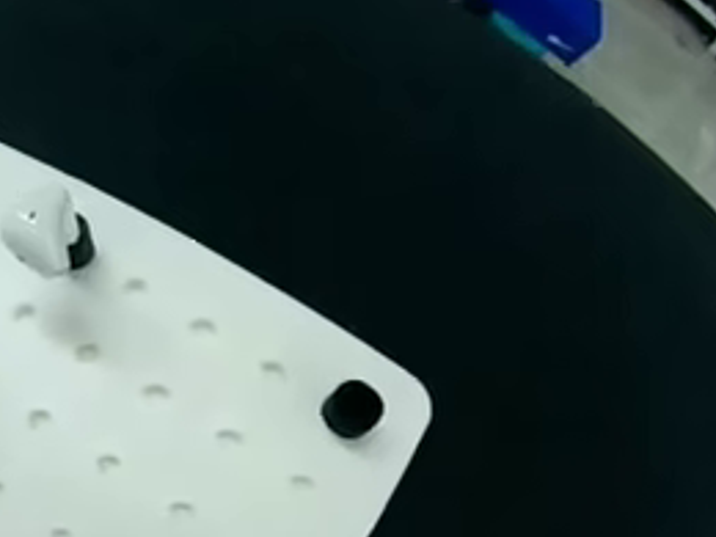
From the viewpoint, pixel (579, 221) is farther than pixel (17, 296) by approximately 8.1 centimeters.
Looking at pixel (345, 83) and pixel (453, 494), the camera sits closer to pixel (453, 494).
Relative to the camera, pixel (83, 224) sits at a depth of 12.9 centimeters.
